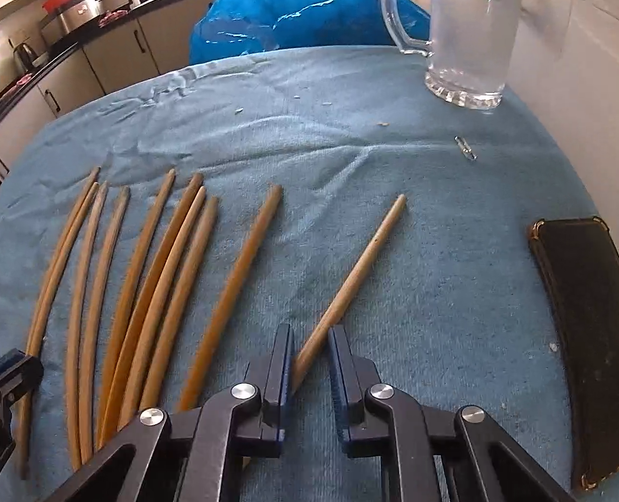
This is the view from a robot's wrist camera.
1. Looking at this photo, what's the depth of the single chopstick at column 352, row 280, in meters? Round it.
0.14 meters
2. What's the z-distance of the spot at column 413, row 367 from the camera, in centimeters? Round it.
12 centimeters
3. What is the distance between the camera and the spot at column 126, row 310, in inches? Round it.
5 inches
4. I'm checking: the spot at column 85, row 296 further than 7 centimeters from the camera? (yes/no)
yes
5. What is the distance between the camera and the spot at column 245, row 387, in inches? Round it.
3 inches
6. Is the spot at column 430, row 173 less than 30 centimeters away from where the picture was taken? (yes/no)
yes
